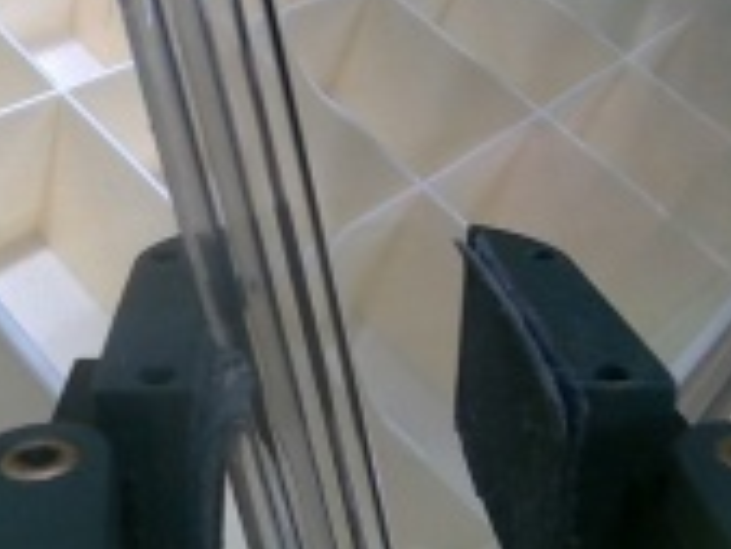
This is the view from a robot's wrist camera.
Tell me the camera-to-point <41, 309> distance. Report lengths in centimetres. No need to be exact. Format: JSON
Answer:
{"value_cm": 22}
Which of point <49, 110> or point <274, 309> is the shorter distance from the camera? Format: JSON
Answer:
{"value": "point <274, 309>"}
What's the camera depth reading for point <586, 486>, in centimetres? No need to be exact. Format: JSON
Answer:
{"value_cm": 8}
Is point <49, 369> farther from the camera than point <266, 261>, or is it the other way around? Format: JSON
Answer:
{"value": "point <49, 369>"}
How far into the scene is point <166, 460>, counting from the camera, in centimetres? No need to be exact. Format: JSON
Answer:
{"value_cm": 7}
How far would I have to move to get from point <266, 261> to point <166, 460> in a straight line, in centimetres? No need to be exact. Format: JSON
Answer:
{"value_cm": 2}
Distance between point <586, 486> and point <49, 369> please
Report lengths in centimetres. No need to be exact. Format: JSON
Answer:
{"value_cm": 7}
